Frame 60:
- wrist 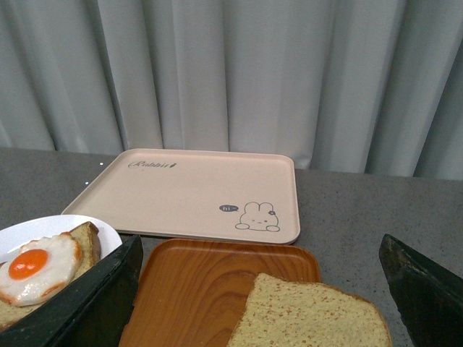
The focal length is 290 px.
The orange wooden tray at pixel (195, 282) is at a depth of 35.7 cm.
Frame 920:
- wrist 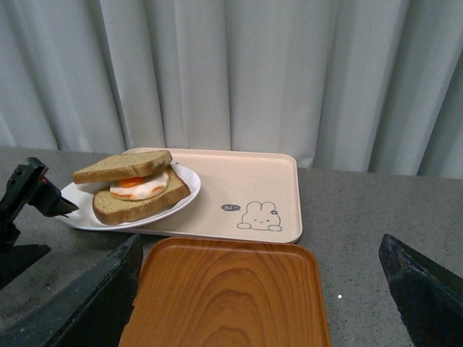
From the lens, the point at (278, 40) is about 49.1 cm away.
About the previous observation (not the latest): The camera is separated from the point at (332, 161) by 60.7 cm.
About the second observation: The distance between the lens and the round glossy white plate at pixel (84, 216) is 45.0 cm.
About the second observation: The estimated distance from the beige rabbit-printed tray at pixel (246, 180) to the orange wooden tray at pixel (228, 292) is 24.4 cm.
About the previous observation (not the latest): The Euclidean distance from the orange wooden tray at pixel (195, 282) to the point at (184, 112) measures 34.3 cm.
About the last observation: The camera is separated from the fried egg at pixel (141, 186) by 41.9 cm.
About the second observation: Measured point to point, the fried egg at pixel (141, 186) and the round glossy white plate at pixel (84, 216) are 11.6 cm apart.
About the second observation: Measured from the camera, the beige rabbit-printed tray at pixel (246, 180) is 54.6 cm away.
